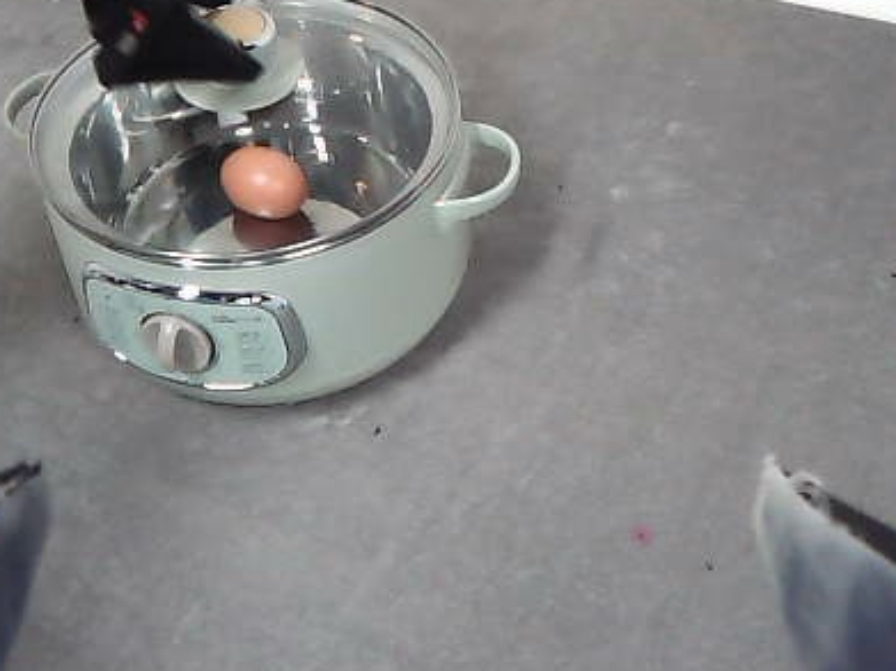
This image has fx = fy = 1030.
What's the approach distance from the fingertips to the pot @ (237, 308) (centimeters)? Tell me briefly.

36.4 cm more.

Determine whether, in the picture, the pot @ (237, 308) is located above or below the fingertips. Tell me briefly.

The pot @ (237, 308) appears above the fingertips in the picture.

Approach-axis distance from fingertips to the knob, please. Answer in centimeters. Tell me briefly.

About 36.6 cm along the axis.

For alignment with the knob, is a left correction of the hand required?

yes

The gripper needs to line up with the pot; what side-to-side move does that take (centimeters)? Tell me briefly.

9.4 cm left or so.

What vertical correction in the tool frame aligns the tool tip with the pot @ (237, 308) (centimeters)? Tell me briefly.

Move the gripper 12.2 cm down.

